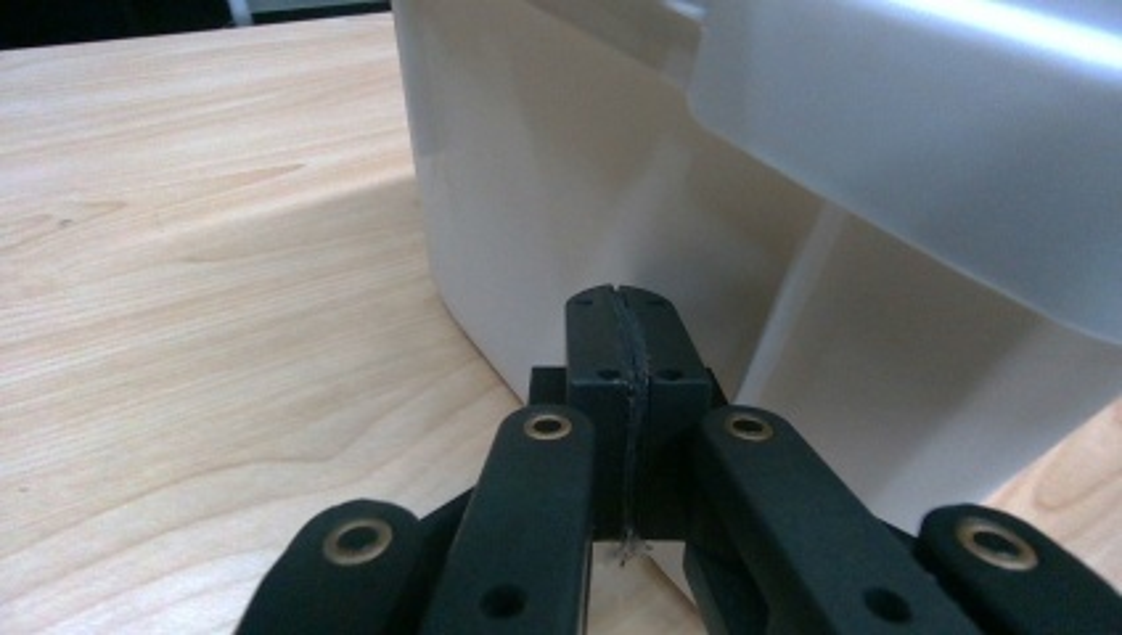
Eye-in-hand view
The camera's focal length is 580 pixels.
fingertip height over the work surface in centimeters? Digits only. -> 6.2
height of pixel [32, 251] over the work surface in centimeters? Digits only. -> 0.0
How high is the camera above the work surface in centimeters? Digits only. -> 14.5
